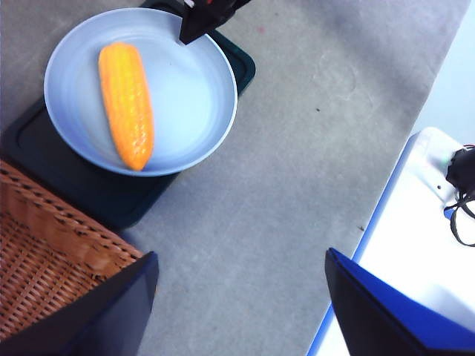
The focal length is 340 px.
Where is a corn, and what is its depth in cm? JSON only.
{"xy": [127, 104], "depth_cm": 35.2}
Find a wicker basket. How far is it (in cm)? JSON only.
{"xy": [44, 260], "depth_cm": 32.1}
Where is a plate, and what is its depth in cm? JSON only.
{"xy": [193, 96], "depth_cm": 41.0}
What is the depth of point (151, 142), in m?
0.36
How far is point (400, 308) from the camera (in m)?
0.08
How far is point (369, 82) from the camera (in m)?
0.48
